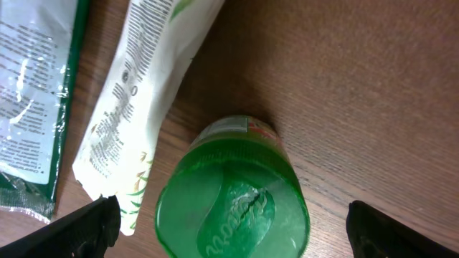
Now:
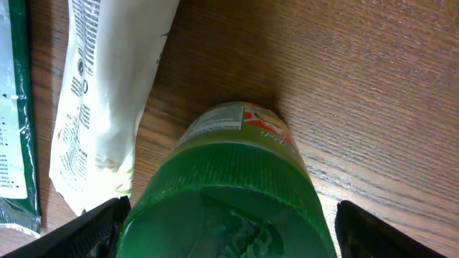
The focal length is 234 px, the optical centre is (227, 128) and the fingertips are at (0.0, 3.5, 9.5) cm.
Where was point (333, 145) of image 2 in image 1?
[314, 156]
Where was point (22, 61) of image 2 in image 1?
[72, 68]
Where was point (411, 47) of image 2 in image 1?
[374, 86]
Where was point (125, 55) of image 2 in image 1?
[167, 71]
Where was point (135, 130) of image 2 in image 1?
[158, 131]
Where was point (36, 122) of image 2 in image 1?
[70, 118]
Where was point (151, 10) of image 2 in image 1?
[189, 41]
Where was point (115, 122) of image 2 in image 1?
[150, 120]
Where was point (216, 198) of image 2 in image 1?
[232, 170]
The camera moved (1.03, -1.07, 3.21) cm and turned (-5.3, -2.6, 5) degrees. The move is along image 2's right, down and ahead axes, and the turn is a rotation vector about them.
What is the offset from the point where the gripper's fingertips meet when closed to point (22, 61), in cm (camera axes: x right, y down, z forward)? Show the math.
In image 1: (72, 68)
Lens distortion: small
Corrected for the turn = (72, 68) rotated by (5.3, 2.6, -5) degrees = (78, 60)
Shift in x = 78 − 22 = 56 px
Pixels from centre = 78 − 227 = -149 px
Depth = (focal length × move right − pixels from centre × move ahead) ÷ shift = (234 × 1.03 − (-149) × 3.21) ÷ 56 = (241.02 − (-478.29)) ÷ 56 = 719.31 ÷ 56 = 12.8 cm
Right of the camera ≈ -11.4 cm
Down from the camera ≈ -3.7 cm
From the fingertips = (right, down, depth) − fingertips = (-11.4, -3.7, 12.8) − (0.0, 3.5, 9.5) = (-11.4, -7.2, 3.3) cm
Between the fingers? no
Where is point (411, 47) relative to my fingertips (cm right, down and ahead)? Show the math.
In image 1: (374, 86)
Lens distortion: small
Corrected for the turn = (374, 86) rotated by (5.3, 2.6, -5) degrees = (388, 48)
Shift in x = 388 − 411 = -23 px
Pixels from centre = 388 − 227 = 161 px
Depth = (focal length × move right − pixels from centre × move ahead) ÷ shift = (234 × 1.03 − 161 × 3.21) ÷ (-23) = (241.02 − 516.81) ÷ (-23) = -275.79 ÷ (-23) = 12.0 cm
Right of the camera ≈ 9.6 cm
Down from the camera ≈ -4.2 cm
From the fingertips = (right, down, depth) − fingertips = (9.6, -4.2, 12.0) − (0.0, 3.5, 9.5) = (9.6, -7.7, 2.5) cm
Between the fingers? no
